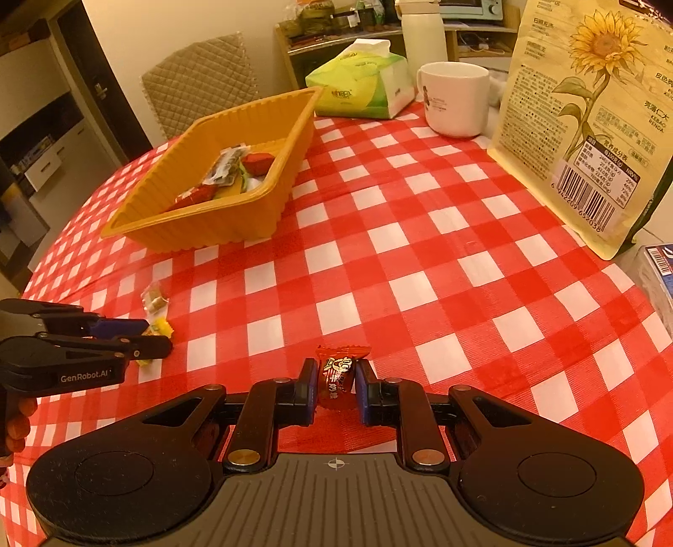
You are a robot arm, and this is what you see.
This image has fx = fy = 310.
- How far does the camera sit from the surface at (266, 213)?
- approx. 10.1 inches
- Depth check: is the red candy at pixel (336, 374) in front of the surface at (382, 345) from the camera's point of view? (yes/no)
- yes
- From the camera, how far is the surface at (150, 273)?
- approx. 11.7 inches
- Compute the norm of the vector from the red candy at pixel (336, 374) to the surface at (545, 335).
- approx. 5.5 inches
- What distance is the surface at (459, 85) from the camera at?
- approx. 10.6 inches
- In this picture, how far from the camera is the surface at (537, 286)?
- approx. 7.7 inches
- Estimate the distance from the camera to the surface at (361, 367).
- approx. 4.9 inches
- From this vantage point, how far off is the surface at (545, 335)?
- approx. 6.7 inches
